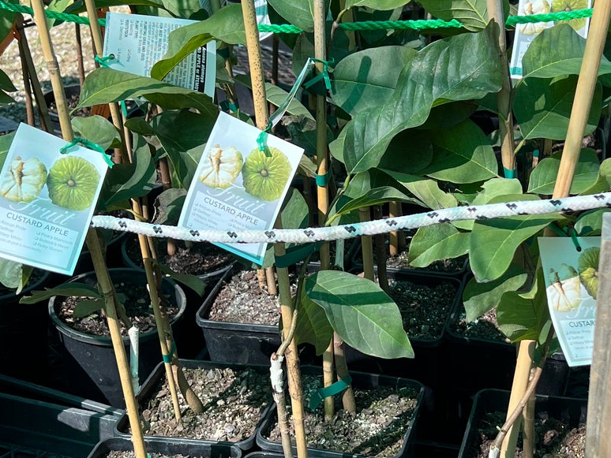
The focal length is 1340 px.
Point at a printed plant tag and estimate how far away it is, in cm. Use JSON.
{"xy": [42, 202], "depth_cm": 98.0}
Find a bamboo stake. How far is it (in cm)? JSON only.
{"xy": [261, 123], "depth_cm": 100.6}
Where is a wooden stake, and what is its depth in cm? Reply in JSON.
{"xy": [92, 247], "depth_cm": 113.0}
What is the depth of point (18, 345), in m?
1.539
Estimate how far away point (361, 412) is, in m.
1.260
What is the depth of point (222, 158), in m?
0.953
